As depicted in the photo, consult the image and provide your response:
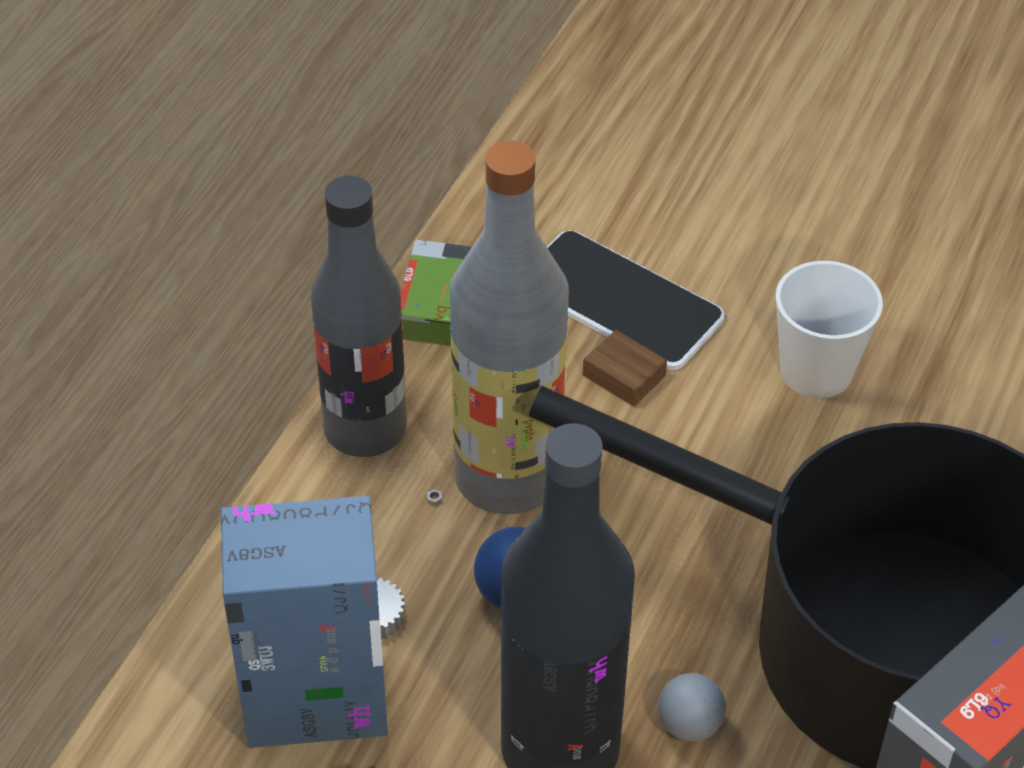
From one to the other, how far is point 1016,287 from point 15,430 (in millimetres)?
1499

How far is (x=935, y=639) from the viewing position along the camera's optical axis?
139.5cm

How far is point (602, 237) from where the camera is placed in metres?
1.64

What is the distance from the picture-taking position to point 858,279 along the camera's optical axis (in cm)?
151.4

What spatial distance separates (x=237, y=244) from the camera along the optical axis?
2.92 meters

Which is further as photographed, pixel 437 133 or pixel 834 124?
pixel 437 133

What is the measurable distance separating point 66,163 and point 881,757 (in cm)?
217.7

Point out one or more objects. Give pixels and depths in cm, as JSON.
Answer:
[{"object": "ball", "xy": [691, 707], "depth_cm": 131.8}, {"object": "block", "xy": [624, 367], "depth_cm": 152.8}]

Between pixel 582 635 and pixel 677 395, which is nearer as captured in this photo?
pixel 582 635

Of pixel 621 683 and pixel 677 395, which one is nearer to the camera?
pixel 621 683

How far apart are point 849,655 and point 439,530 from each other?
0.33 m

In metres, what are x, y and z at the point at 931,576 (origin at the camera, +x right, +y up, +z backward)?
(0.283, -0.130, -1.428)

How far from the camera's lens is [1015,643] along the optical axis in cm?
106.0

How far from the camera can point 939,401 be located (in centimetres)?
153.5

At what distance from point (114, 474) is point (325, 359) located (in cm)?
128.7

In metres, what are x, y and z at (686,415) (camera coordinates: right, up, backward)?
(0.126, -0.023, -1.525)

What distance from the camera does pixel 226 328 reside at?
9.250 feet

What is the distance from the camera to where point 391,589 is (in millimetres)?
1405
